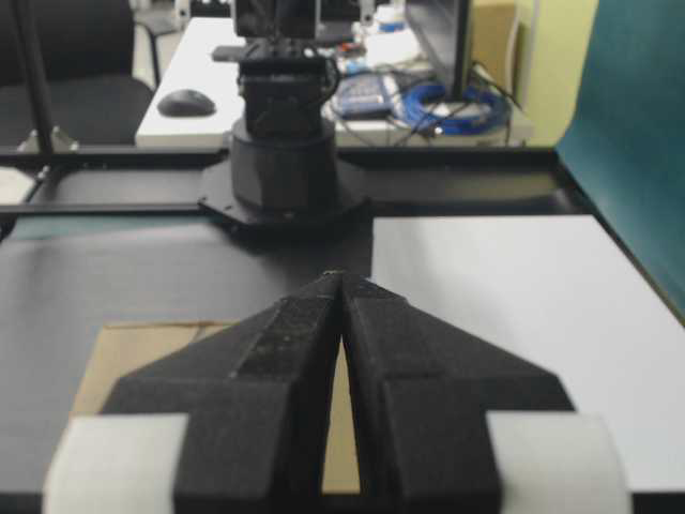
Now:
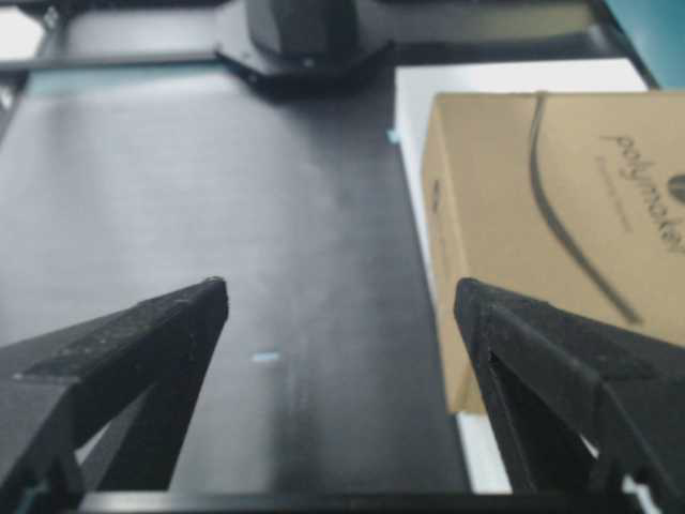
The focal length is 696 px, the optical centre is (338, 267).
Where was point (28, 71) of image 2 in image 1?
[15, 217]
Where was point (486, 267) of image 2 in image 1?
hidden
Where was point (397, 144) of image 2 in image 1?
hidden
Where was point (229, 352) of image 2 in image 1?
hidden
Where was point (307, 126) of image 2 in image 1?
[285, 272]
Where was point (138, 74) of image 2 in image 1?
[122, 222]
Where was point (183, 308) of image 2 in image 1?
on the gripper
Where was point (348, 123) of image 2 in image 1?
[325, 269]
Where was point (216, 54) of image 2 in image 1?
[200, 205]
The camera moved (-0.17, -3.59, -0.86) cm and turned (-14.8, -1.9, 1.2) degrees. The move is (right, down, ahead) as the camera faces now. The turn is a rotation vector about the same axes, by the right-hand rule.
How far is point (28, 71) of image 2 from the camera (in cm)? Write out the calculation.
Same point in image 1: (15, 217)
Lens distortion: small
Without the rotation = (15, 217) rotated by (14.8, 1.9, -1.2) degrees = (24, 38)
Shift in y = 38 - 71 = -33 px
Pixels from centre = 38 - 267 = -229 px
Depth = (focal length · move down - pixels from centre · move ahead) / shift = (696 · (-3.59) - (-229) · (-0.86)) / (-33) = (-2498.64 - 196.94) / (-33) = -2695.58 / (-33) = 81.7 cm
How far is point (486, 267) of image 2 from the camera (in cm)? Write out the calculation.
Same point in image 1: hidden, so can't triangulate
Depth ≈ 37.3 cm
